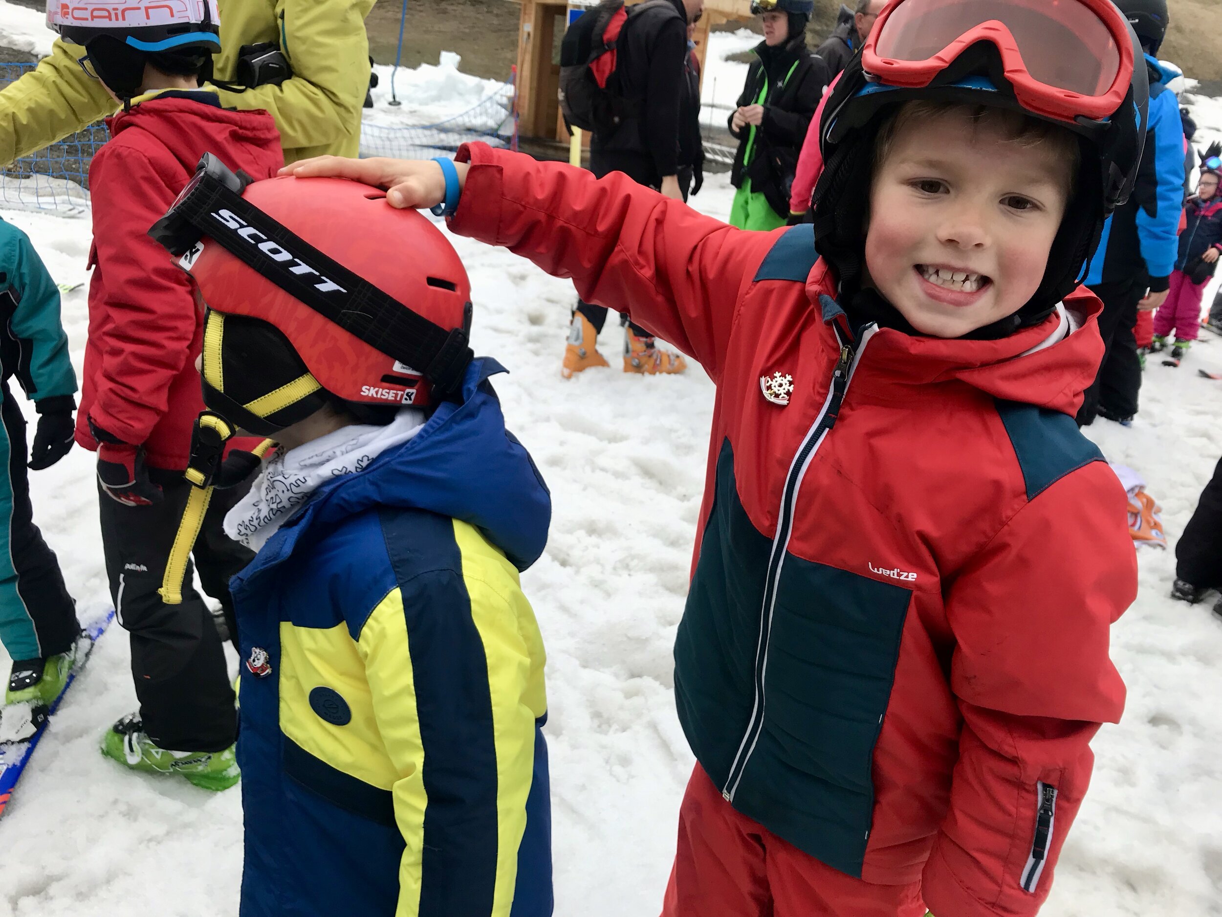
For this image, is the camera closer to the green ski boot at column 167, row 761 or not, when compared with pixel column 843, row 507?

Nope

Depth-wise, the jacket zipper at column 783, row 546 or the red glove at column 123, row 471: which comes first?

jacket zipper

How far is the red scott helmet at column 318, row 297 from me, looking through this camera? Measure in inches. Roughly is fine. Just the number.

36

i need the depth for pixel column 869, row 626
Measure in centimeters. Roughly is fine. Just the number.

92

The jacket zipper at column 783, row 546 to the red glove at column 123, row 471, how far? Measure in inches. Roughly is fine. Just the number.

33

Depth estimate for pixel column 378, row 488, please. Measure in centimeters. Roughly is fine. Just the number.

90

